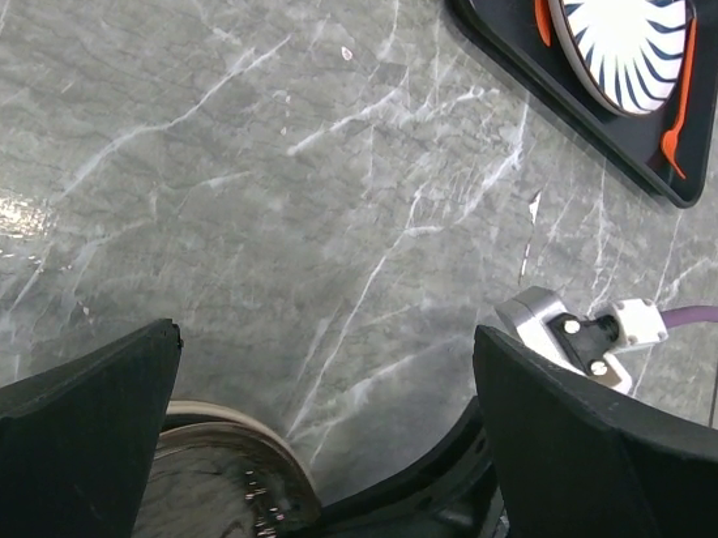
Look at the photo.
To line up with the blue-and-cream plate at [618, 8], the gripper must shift right.
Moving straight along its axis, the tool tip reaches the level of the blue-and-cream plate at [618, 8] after 347mm.
